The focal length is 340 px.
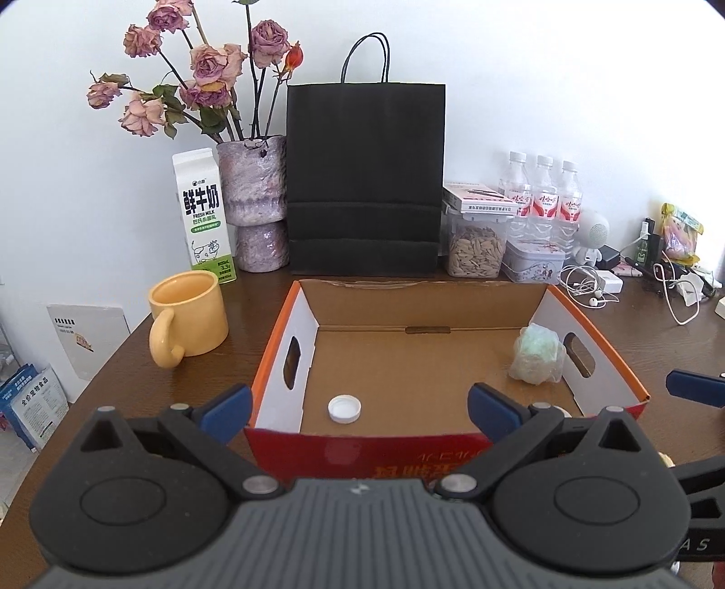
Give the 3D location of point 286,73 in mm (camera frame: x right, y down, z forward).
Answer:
(-93, -287, 345)

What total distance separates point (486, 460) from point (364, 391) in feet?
0.907

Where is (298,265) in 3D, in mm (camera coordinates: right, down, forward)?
(-109, -65, 587)

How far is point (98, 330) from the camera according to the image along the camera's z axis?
0.830 meters

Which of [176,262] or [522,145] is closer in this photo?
[522,145]

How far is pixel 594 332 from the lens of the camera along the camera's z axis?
296 millimetres

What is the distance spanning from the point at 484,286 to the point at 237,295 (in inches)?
14.72

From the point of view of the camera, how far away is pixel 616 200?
0.590m

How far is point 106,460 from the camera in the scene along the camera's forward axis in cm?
5.4

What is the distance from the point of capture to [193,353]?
37.9 centimetres

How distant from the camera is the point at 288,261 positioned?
2.057 feet

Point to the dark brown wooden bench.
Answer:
[670, 344]

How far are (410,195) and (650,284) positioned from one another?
605 millimetres

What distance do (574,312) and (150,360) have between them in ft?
1.710

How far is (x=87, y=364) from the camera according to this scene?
90.7 cm

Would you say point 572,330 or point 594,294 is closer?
point 572,330

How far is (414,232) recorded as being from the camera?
549 millimetres
